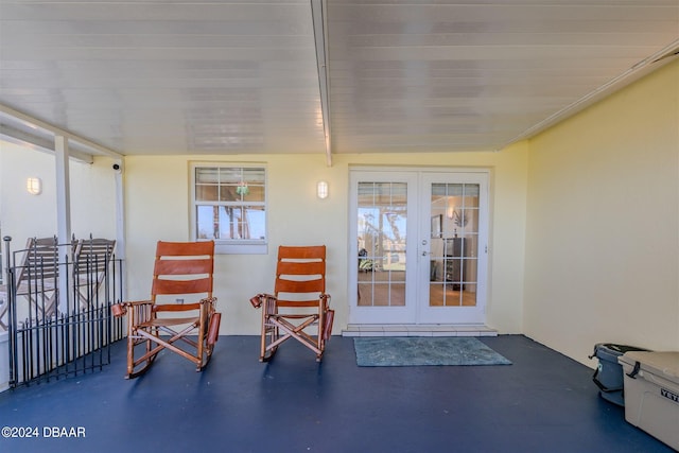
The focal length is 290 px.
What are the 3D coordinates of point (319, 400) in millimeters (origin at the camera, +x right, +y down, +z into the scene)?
(-145, 1290, 2129)

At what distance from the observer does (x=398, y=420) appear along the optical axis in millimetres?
1913

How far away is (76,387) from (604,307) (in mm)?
4392

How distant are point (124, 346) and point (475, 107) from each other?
13.7ft

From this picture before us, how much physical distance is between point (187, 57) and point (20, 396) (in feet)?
9.06

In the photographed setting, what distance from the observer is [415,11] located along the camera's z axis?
4.17 ft

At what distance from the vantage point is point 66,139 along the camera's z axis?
2.70 meters

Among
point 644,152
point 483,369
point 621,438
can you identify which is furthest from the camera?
point 483,369

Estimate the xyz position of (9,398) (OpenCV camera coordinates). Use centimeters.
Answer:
(-245, 127, 212)

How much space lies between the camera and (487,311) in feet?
11.7

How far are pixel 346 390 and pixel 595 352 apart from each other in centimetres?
192

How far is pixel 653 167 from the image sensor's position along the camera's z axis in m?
2.09

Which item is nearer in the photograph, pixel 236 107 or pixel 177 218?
pixel 236 107

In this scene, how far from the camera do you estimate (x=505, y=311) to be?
3520mm

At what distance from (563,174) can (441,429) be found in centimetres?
264

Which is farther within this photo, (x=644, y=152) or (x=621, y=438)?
(x=644, y=152)

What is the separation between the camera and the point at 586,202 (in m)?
2.62

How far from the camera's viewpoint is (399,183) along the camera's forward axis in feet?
11.8

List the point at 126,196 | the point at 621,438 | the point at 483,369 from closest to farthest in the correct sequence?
the point at 621,438
the point at 483,369
the point at 126,196

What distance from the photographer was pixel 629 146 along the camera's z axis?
2.24 m

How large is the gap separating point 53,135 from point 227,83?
2087 mm

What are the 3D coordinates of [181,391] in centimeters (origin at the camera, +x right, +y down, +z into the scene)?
(-123, 129, 224)

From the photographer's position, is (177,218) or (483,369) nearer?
(483,369)
